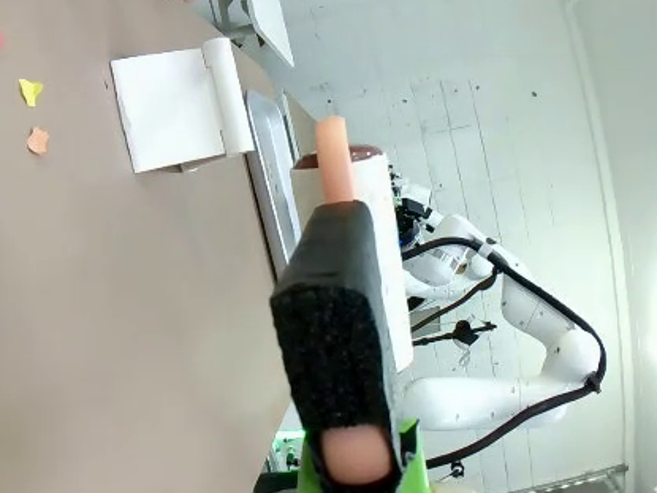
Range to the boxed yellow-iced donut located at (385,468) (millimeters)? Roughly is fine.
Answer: Not in the image.
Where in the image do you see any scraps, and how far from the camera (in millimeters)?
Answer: (30,92), 330 millimetres
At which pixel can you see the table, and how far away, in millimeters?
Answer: (0,347), 259 millimetres
